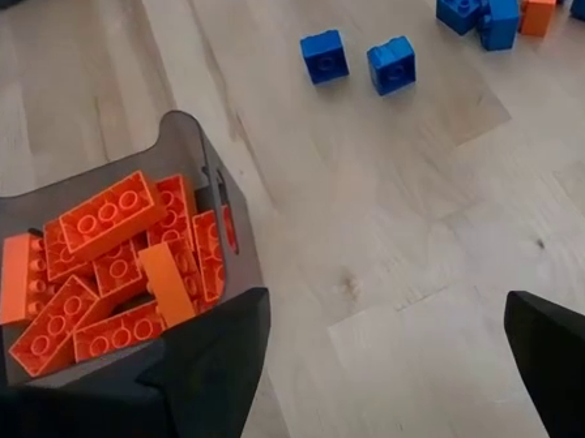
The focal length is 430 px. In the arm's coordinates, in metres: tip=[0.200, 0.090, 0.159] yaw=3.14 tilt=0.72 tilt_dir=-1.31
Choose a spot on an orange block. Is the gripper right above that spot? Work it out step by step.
Orange block: pixel (25, 288)
Going straight down, the gripper lands at: (432, 347)
Offset right in the image ≈ -0.271 m
Offset up in the image ≈ 0.038 m
Image right, in the arm's axes = (cos(yaw), sin(yaw)) = (cos(3.14), sin(3.14)) = (-1.000, 0.002)
Image up, in the arm's axes = (-sin(yaw), cos(yaw)) = (-0.002, -1.000)
Move = offset right × image right + offset up × image up = -0.271 × (-1.000, 0.002) + 0.038 × (-0.002, -1.000) = (0.271, -0.039) m
Target = tip + move = (0.200, 0.090) + (0.271, -0.039) = (0.471, 0.051) m
Distance to move = √(0.271² + (-0.039)²) = 0.274 m
Lined up (within 0.02 m)? 0.274 ≥ 0.02, so no
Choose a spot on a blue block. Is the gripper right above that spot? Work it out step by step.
Blue block: pixel (323, 54)
Going straight down, the gripper lands at: (432, 347)
Offset right in the image ≈ -0.070 m
Offset up in the image ≈ 0.220 m
Image right, in the arm's axes = (cos(yaw), sin(yaw)) = (cos(3.14), sin(3.14)) = (-1.000, 0.002)
Image up, in the arm's axes = (-sin(yaw), cos(yaw)) = (-0.002, -1.000)
Move = offset right × image right + offset up × image up = -0.070 × (-1.000, 0.002) + 0.220 × (-0.002, -1.000) = (0.070, -0.220) m
Target = tip + move = (0.200, 0.090) + (0.070, -0.220) = (0.270, -0.130) m
Distance to move = √(0.070² + (-0.220)²) = 0.231 m
Lined up (within 0.02 m)? 0.231 ≥ 0.02, so no
